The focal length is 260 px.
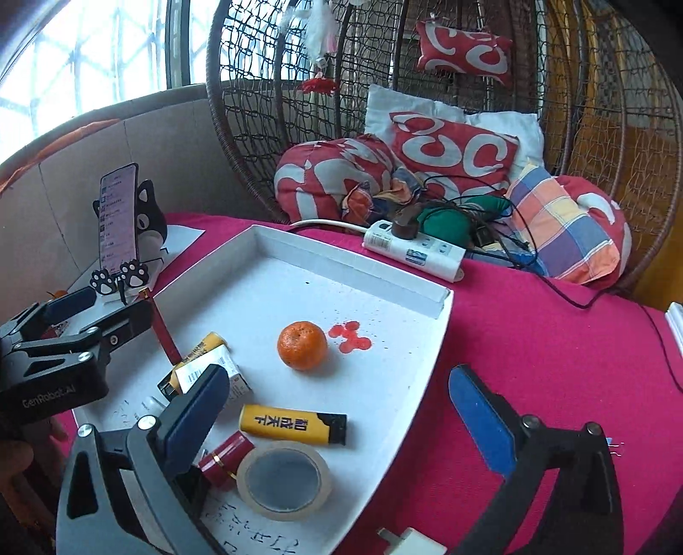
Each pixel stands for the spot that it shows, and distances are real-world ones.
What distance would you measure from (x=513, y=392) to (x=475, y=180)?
591mm

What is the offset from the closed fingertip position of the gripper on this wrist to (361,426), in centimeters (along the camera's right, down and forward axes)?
(1.6, 6.8, 5.0)

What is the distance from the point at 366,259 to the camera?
0.880 feet

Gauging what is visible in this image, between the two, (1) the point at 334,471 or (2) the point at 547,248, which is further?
(2) the point at 547,248

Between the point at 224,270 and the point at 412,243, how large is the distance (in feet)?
0.76

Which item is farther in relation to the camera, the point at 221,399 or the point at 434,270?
the point at 434,270

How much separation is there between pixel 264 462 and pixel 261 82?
0.66 m

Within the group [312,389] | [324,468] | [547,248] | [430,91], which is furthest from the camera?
[430,91]

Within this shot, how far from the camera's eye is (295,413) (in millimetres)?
176

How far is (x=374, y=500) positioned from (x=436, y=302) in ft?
0.61

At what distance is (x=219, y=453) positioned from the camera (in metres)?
0.14

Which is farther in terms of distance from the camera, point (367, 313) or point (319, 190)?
point (319, 190)

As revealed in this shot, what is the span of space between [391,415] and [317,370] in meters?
0.07

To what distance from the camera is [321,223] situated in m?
0.38

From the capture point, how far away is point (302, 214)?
393mm

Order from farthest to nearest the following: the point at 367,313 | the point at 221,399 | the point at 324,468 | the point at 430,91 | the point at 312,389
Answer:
the point at 430,91 → the point at 367,313 → the point at 312,389 → the point at 324,468 → the point at 221,399

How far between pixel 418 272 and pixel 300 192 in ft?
0.72

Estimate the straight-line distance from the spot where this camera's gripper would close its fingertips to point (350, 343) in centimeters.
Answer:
10.9

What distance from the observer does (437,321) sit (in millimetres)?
247

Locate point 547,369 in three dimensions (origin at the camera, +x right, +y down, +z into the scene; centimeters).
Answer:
(21.5, 8.4, 19.8)

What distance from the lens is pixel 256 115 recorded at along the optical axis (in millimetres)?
450

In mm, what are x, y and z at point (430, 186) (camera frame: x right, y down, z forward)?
(238, -263, 618)

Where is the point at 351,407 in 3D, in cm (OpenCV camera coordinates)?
(1.0, 9.4, 19.1)

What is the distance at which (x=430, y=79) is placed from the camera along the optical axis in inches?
25.70

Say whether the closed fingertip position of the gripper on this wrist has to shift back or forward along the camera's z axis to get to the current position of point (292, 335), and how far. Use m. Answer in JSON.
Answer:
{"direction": "forward", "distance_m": 0.077}

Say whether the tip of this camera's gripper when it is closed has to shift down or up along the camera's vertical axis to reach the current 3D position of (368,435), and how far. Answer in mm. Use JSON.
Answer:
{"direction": "down", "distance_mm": 73}

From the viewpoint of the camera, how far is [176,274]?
31.4 centimetres
